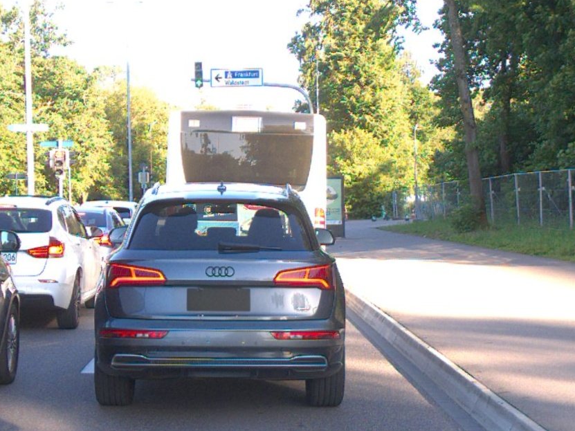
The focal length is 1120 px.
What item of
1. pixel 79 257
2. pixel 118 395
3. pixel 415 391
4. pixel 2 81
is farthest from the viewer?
pixel 2 81

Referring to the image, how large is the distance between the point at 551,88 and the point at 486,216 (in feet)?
36.6

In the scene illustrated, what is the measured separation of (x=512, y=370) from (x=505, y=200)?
37.5m

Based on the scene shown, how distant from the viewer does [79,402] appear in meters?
8.54

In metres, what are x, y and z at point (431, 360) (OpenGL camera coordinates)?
(1.33, -1.27, -10.38)

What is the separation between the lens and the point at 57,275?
12.9 metres

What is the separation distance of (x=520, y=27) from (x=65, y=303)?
1178 inches

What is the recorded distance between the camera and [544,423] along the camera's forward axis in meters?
7.03

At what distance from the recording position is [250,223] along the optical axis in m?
7.73

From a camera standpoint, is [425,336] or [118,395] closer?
[118,395]

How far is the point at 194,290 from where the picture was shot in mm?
7648

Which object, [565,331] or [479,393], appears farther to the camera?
[565,331]

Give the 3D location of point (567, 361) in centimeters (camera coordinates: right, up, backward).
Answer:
(233, -116, -940)

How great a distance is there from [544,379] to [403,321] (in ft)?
14.2

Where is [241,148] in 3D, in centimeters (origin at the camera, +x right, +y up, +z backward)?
(-71, 98, -1718)

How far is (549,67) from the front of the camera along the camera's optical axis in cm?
3931

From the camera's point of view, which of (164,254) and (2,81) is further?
(2,81)

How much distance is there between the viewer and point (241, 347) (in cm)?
760

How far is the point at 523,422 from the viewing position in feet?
23.9

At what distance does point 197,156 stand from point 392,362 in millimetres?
7095

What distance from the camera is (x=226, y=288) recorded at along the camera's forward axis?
303 inches

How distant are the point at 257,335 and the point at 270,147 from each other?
9.68m

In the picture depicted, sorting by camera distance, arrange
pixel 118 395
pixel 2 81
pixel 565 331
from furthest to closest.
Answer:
1. pixel 2 81
2. pixel 565 331
3. pixel 118 395
